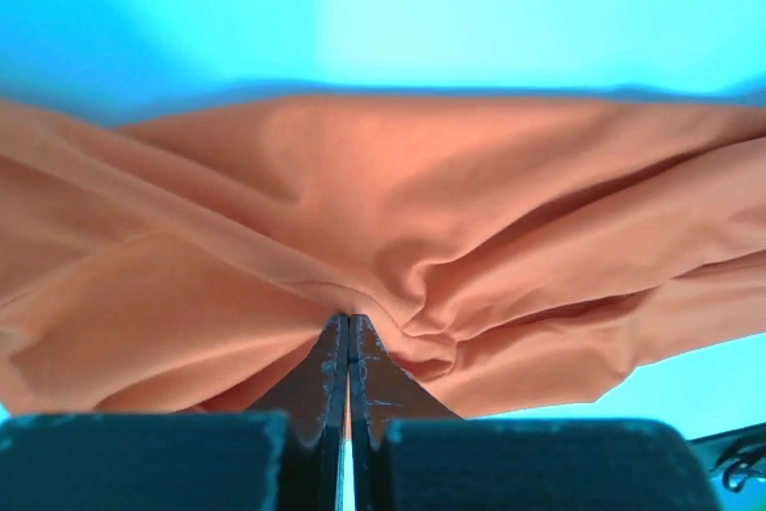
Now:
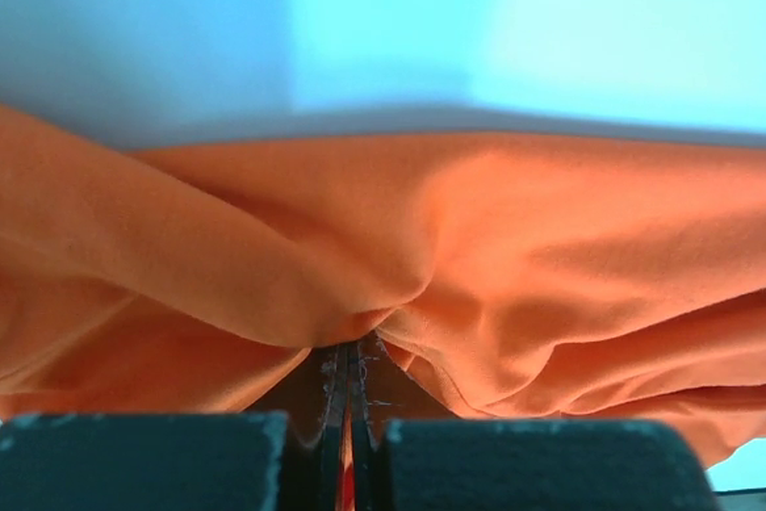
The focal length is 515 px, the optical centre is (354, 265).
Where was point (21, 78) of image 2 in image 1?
out of view
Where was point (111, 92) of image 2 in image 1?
[57, 93]
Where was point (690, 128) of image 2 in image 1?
[453, 82]
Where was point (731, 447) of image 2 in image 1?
[621, 372]
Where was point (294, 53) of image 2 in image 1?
[174, 55]
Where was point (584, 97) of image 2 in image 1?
[372, 68]
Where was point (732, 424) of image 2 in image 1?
[611, 349]
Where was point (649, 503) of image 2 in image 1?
on the gripper
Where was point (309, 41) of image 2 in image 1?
[181, 46]
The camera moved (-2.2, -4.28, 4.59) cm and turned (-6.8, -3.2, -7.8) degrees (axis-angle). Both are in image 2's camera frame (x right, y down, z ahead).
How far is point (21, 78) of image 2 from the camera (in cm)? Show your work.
In image 1: out of view, so can't triangulate
Estimated depth ≈ 8.6 cm
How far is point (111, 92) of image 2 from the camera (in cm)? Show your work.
In image 1: (57, 93)
Lens distortion: small
With the camera's turn undone = (57, 93) rotated by (6.8, 3.2, 7.8) degrees = (110, -10)
Shift in y = -10 - 92 = -102 px
Pixels from centre = -10 - 265 = -275 px
Depth = (focal length * move down - pixels from centre * move ahead) / shift = (515 * (-4.28) - (-275) * 4.59) / (-102) = (-2204.2 - (-1262.25)) / (-102) = -941.95 / (-102) = 9.2 cm
